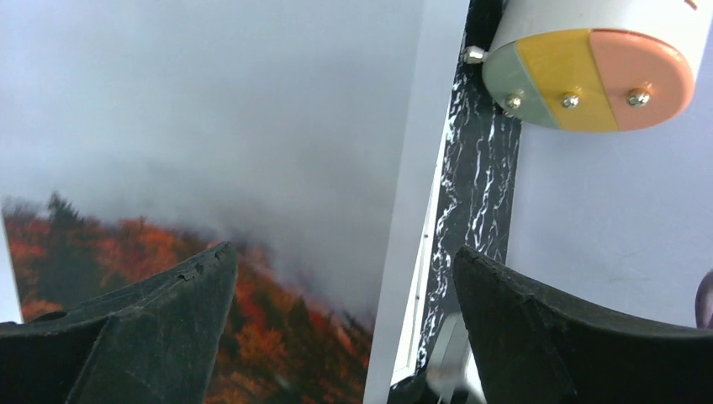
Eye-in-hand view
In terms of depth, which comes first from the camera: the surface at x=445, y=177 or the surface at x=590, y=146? The surface at x=445, y=177, I think.
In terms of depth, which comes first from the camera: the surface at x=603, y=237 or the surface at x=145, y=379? The surface at x=145, y=379, I think.
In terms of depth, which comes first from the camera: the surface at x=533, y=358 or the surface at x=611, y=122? The surface at x=533, y=358, I think.
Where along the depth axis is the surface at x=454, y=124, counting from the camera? Close to 55 cm.
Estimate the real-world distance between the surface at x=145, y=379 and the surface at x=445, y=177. About 52 cm.
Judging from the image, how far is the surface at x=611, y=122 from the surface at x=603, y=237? Estimated: 26 cm.
